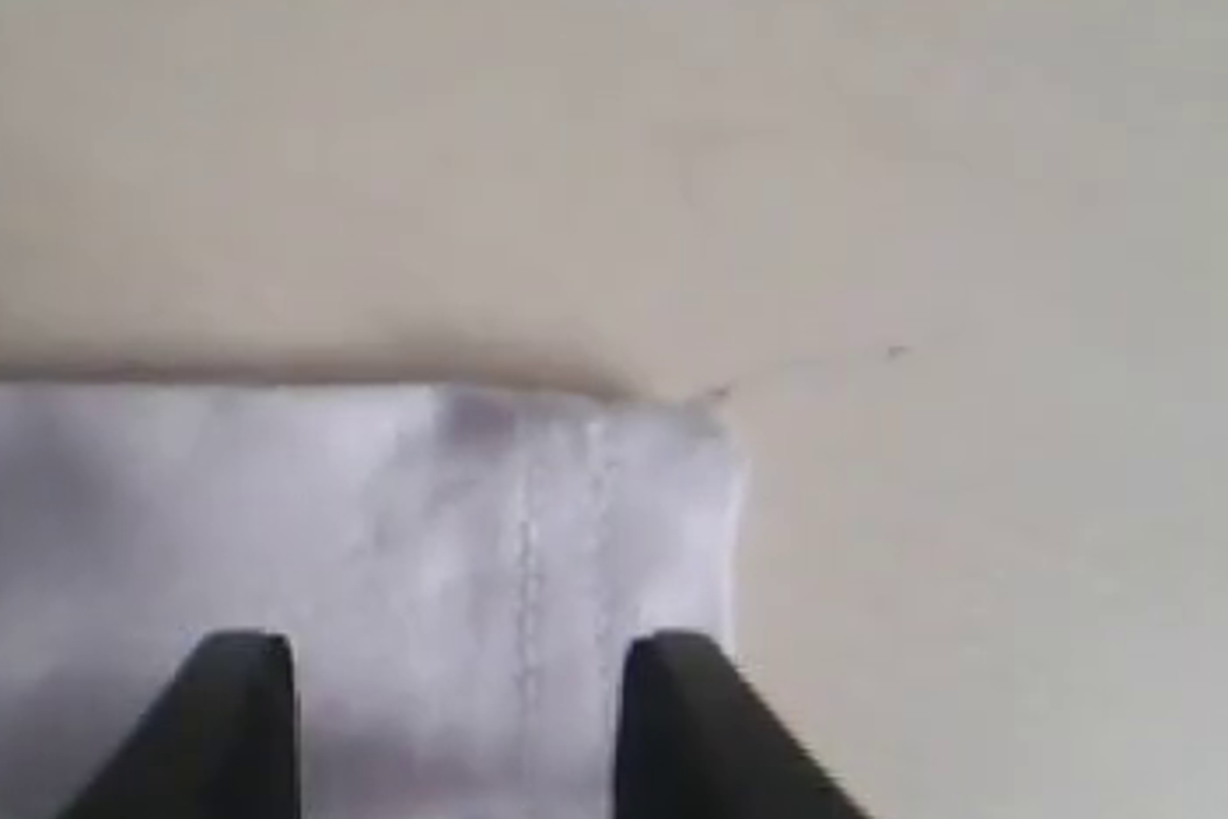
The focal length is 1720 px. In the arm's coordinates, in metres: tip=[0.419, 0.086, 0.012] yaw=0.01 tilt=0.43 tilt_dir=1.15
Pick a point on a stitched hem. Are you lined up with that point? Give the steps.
Stitched hem: pixel (544, 523)
Spot straight below the gripper: (368, 657)
Gap right in the picture ≈ 0.015 m
Gap up in the picture ≈ 0.012 m
Picture right, in the arm's axes = (cos(yaw), sin(yaw)) = (cos(0.01), sin(0.01)) = (1.000, 0.010)
Picture up, in the arm's axes = (-sin(yaw), cos(yaw)) = (-0.010, 1.000)
Move = gap right × picture right + gap up × picture up = 0.015 × (1.000, 0.010) + 0.012 × (-0.010, 1.000) = (0.015, 0.012) m
New position = tip + move = (0.419, 0.086) + (0.015, 0.012) = (0.434, 0.098) m
Distance to move = √(0.015² + 0.012²) = 0.019 m
Lined up (within 0.02 m)? 0.019 < 0.02, so yes
